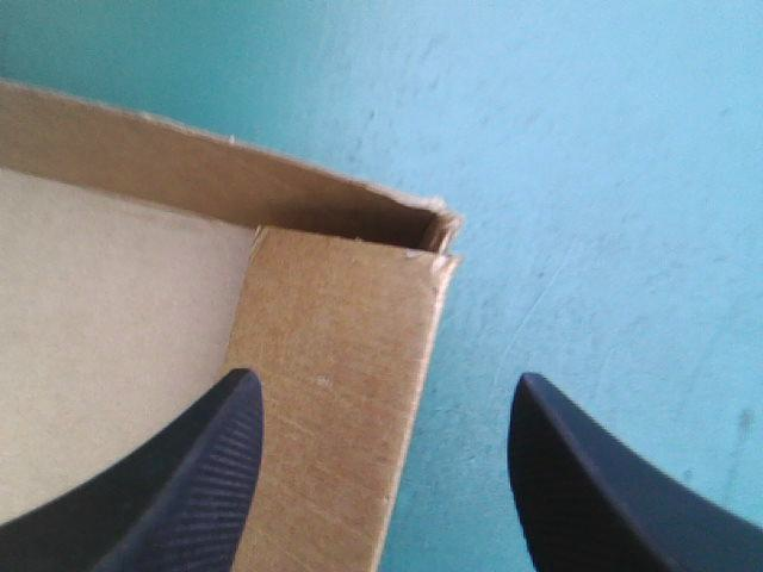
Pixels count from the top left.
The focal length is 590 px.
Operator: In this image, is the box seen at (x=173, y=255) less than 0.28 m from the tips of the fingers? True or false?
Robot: True.
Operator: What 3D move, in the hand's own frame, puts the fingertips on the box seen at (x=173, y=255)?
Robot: Left by 0.098 m, down by 0.023 m, forward by 0.154 m.
